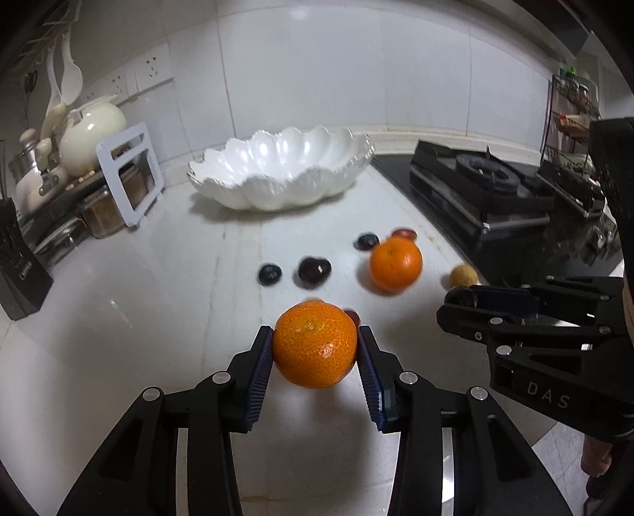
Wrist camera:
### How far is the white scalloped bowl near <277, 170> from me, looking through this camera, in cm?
41.9 centimeters.

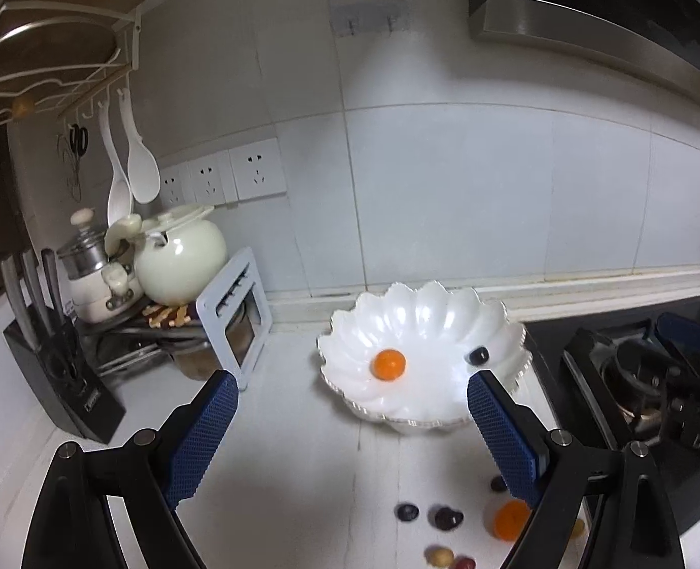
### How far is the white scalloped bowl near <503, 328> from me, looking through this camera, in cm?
41.8 centimeters.

